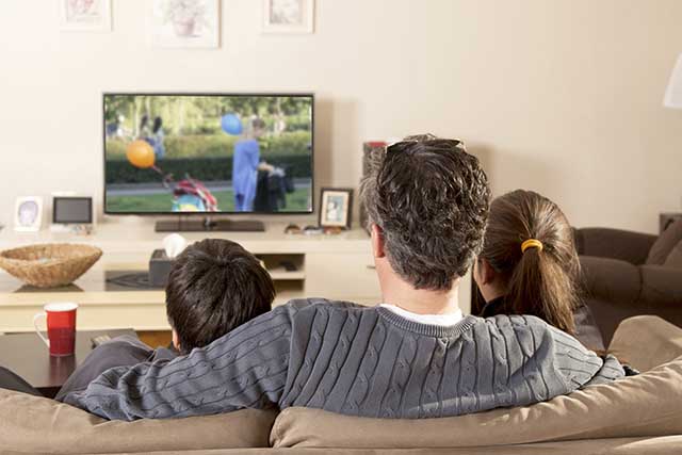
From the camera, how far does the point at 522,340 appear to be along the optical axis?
74.8 inches

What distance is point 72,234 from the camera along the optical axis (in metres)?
5.41

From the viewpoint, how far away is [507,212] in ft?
8.18

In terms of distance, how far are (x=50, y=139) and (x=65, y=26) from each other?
58 centimetres

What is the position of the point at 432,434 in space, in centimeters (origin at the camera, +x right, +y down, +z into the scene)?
(15, 34, 177)

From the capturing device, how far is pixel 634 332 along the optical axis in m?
2.46

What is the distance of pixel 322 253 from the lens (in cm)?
532

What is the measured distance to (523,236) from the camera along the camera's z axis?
8.05 feet

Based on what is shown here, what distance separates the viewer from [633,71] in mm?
5859

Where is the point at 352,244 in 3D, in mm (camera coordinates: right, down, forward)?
(55, 84, 5320)

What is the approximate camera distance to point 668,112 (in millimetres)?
5926

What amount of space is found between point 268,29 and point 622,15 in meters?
1.90

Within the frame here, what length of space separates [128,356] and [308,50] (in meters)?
3.36

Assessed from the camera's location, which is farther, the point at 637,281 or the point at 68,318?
the point at 637,281

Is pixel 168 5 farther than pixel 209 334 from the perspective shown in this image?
Yes

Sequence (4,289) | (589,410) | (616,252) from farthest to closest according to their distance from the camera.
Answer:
1. (616,252)
2. (4,289)
3. (589,410)

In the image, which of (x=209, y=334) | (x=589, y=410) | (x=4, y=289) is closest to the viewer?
(x=589, y=410)

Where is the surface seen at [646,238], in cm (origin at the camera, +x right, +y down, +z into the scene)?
(151, 5, 535)

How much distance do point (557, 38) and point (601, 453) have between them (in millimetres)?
4272

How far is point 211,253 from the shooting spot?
2398 millimetres

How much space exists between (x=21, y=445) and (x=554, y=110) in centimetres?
452

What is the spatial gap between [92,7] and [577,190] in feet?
9.02

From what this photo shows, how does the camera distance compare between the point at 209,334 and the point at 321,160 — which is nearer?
the point at 209,334
